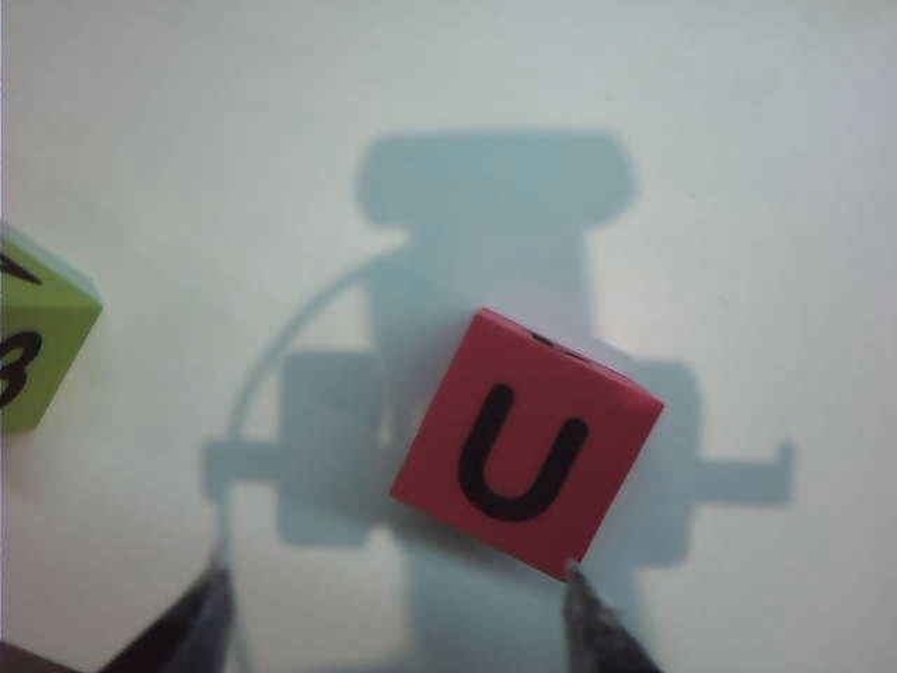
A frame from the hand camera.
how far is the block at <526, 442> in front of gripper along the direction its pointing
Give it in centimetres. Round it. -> 6
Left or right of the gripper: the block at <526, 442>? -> right
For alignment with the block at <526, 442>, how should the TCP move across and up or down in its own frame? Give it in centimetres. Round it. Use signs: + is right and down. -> (2, 2)
